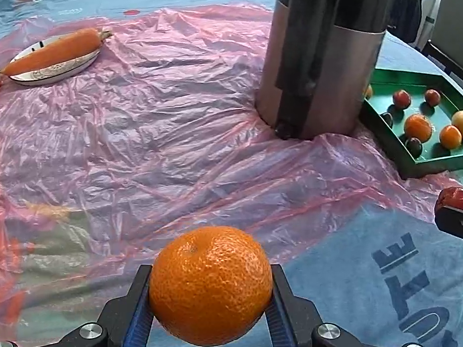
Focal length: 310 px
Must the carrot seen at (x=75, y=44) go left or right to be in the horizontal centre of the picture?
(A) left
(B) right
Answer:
(B) right
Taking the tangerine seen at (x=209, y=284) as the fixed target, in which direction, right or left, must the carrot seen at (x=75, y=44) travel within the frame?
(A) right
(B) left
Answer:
(A) right
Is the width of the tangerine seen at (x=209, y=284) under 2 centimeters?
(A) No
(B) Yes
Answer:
(A) No
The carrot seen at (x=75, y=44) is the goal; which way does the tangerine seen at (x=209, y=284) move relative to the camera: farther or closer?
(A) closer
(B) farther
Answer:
(B) farther
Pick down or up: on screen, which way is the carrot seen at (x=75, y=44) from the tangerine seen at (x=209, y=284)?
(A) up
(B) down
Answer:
(A) up
